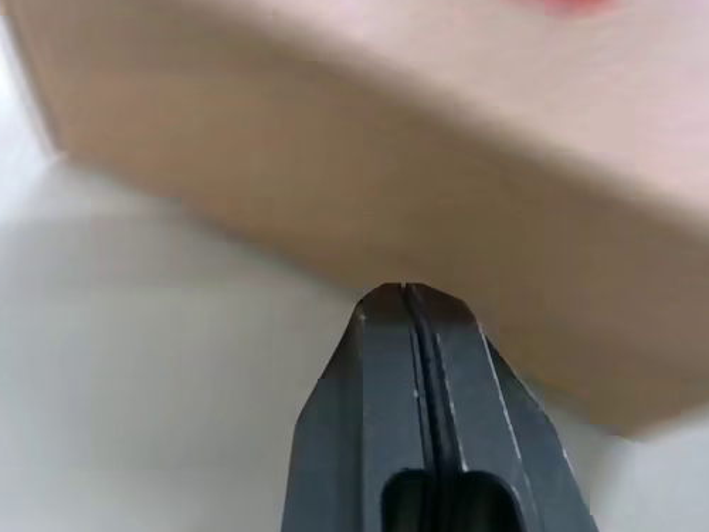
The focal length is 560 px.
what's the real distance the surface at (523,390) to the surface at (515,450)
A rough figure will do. Just about 9 millimeters.
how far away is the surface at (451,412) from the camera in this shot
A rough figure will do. The surface at (451,412) sits about 62 millimeters away.
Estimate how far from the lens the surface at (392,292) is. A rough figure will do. It's 76 millimeters away.
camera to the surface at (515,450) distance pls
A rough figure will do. Roughly 59 millimeters from the viewpoint.
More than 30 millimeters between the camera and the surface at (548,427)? yep
